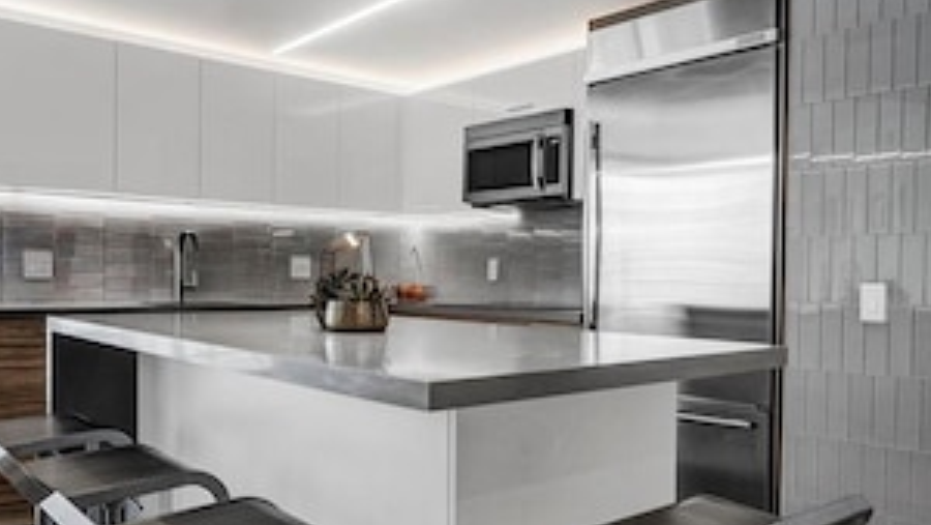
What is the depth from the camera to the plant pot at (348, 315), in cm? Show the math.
Edge pixels: (314, 315), (390, 315)
True size across the view ≈ 19.0 cm
Size in the image = 390 - 314 = 76 px
Focal length ≈ 850 px
Depth = focal length * true size / size in the image = 850 * 19.0 / 76 = 212.5 cm
